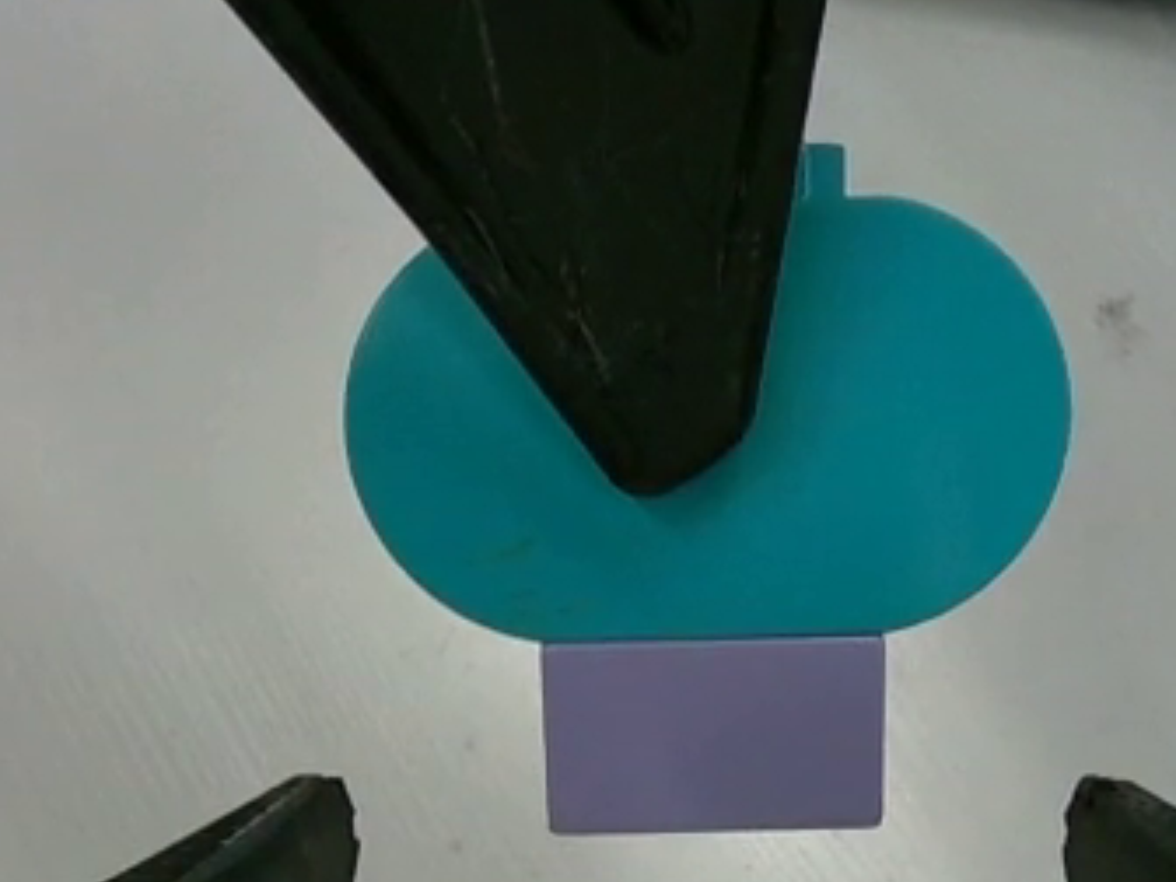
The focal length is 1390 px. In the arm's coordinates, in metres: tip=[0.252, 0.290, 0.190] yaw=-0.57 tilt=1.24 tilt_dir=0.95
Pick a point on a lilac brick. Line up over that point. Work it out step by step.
Lilac brick: at (670, 740)
Going straight down, the gripper lands at: (702, 807)
Error right in the image ≈ -0.005 m
Error up in the image ≈ -0.001 m
Image right, in the arm's axes = (cos(yaw), sin(yaw)) = (cos(-0.57), sin(-0.57)) = (0.842, -0.540)
Image up, in the arm's axes = (-sin(yaw), cos(yaw)) = (0.540, 0.842)
Move = error right × image right + error up × image up = -0.005 × (0.842, -0.540) + (-0.001) × (0.540, 0.842) = (-0.005, 0.002) m
New position = tip + move = (0.252, 0.290) + (-0.005, 0.002) = (0.247, 0.292) m
Distance to move = √((-0.005)² + 0.002²) = 0.005 m
Lined up before the move (within 0.02 m)? 0.005 < 0.02, so yes
